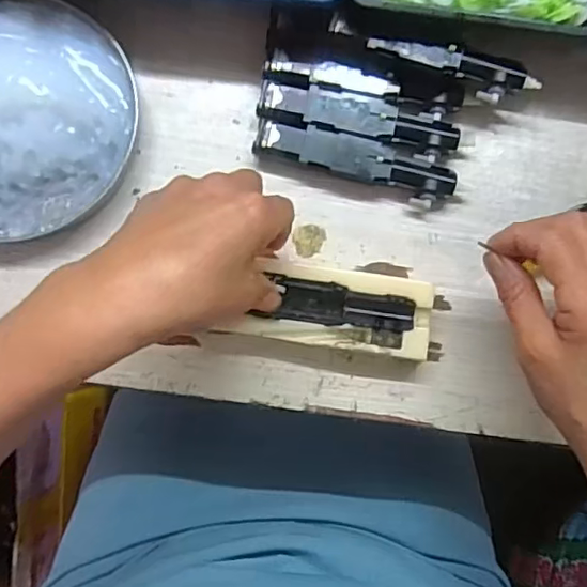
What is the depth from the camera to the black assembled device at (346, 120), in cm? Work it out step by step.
Edges: (260, 94), (460, 140)
Real span across the line of sight ≈ 12.3 cm
Span in pixels = √((460 − 260)² + (140 − 94)²) = 205 px
Focal length ≈ 620 px
Distance from the camera = focal length × real span ÷ span in pixels = 620 × 12.3 ÷ 205 = 37.2 cm
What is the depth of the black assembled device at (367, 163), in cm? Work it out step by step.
Edges: (256, 130), (455, 189)
Real span across the line of sight ≈ 12.4 cm
Span in pixels = √((455 − 256)² + (189 − 130)²) = 208 px
Distance from the camera = focal length × real span ÷ span in pixels = 620 × 12.4 ÷ 208 = 37.0 cm
